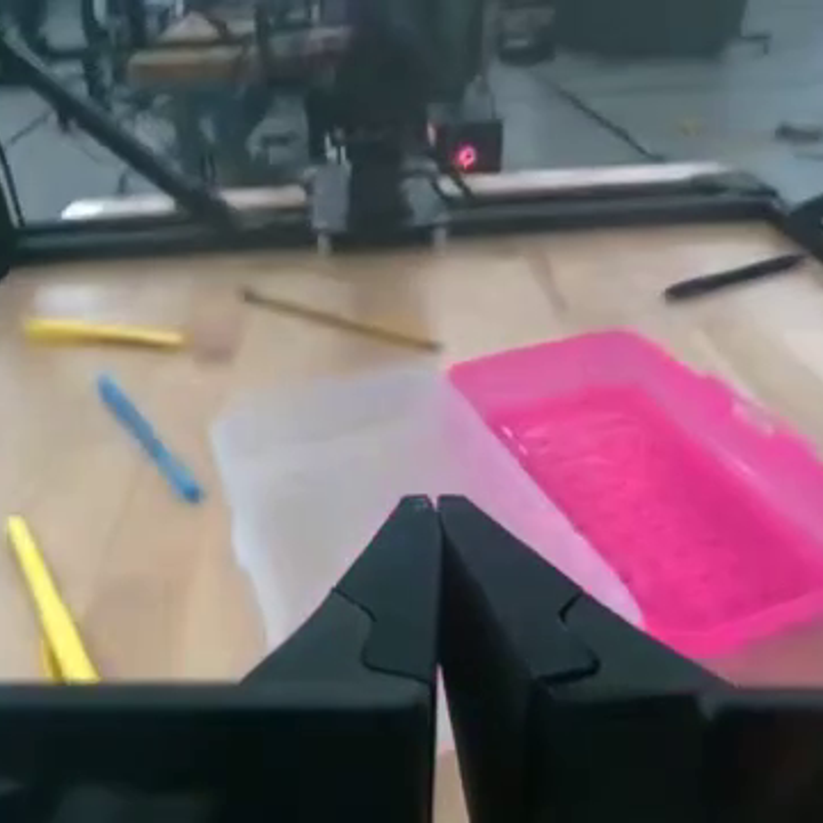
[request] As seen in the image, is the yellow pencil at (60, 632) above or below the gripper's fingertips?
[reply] below
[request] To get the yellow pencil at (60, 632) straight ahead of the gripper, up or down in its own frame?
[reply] down
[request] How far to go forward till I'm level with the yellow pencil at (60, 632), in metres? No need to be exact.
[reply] around 0.16 m
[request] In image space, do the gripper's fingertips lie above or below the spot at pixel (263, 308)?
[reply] below
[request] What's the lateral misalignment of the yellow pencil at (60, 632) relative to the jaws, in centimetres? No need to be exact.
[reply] left 14 cm
